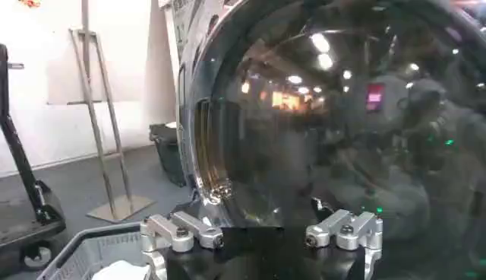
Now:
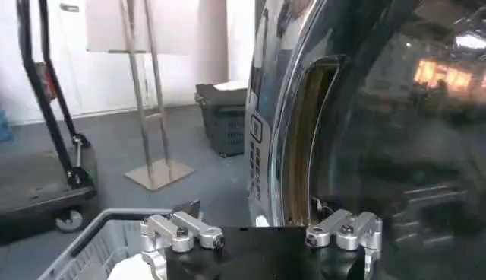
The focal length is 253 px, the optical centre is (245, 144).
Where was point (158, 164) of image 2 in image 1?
[120, 201]
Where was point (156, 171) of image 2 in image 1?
[118, 207]
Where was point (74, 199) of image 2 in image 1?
[45, 234]
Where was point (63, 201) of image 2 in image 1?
[34, 236]
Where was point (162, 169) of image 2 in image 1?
[124, 204]
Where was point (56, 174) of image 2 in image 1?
[21, 217]
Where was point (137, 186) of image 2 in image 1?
[101, 221]
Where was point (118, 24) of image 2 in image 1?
[76, 80]
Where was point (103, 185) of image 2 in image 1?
[66, 226]
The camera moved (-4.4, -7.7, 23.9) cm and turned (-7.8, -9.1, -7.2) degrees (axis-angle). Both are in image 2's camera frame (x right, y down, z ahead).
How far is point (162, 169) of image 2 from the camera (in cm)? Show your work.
Same point in image 1: (124, 204)
Lens distortion: small
Corrected for the turn = (124, 204) rotated by (7.8, 9.1, 7.2) degrees = (168, 154)
Shift in y = 154 - 169 = -15 px
Pixels from centre = 154 - 144 = 10 px
Depth = (focal length * move down - pixels from centre * move ahead) / shift = (253 * (-7.7) - 10 * 23.9) / (-15) = (-1948.1 - 239) / (-15) = -2187.1 / (-15) = 145.8 cm
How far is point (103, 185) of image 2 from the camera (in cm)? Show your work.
Same point in image 1: (66, 226)
Lens distortion: small
Corrected for the turn = (66, 226) rotated by (7.8, 9.1, 7.2) degrees = (119, 166)
Shift in y = 166 - 185 = -19 px
Pixels from centre = 166 - 144 = 22 px
Depth = (focal length * move down - pixels from centre * move ahead) / shift = (253 * (-7.7) - 22 * 23.9) / (-19) = (-1948.1 - 525.8) / (-19) = -2473.9 / (-19) = 130.2 cm
